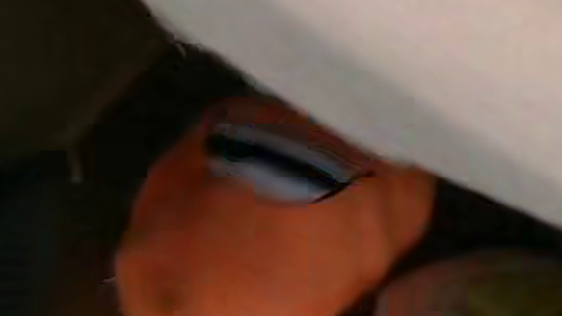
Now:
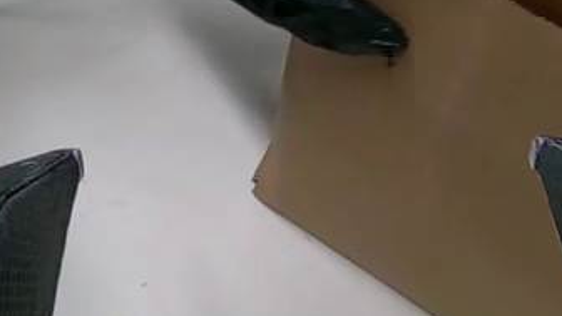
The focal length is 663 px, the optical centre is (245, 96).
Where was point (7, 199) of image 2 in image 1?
on the gripper
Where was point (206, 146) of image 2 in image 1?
out of view
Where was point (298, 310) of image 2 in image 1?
out of view
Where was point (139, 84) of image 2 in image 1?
out of view
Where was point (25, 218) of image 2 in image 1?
on the gripper
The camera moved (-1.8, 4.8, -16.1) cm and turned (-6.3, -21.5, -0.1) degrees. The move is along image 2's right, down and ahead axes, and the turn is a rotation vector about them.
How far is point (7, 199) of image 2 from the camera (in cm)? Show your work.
Same point in image 1: it moves with the camera, so can't triangulate
Depth by eye: about 7.7 cm
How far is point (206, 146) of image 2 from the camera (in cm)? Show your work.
Same point in image 1: out of view, so can't triangulate
Depth by eye: about 31.6 cm
